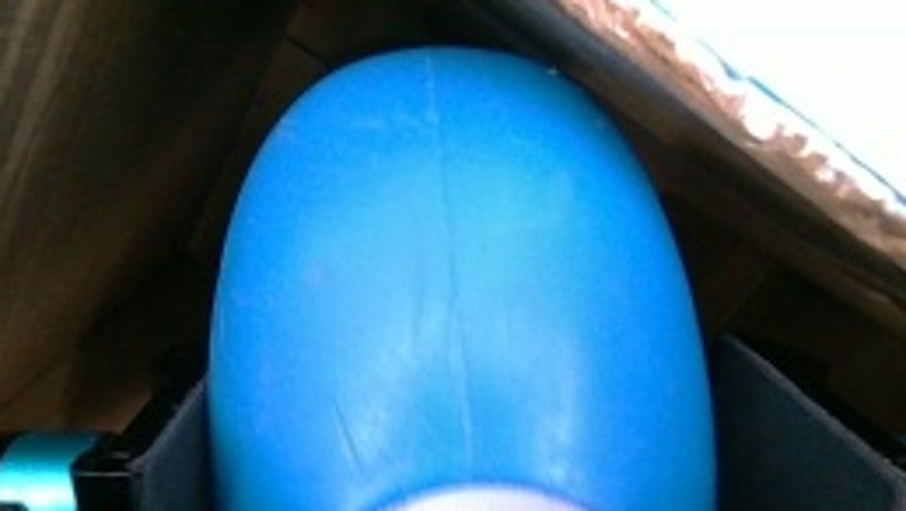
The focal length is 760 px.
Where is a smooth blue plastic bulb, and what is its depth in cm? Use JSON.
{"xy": [456, 341], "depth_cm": 7.5}
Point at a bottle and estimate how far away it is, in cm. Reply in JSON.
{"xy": [459, 404], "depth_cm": 7.3}
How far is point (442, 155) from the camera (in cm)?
8.3
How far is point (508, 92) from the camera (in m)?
0.09
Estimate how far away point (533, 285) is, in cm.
7.7
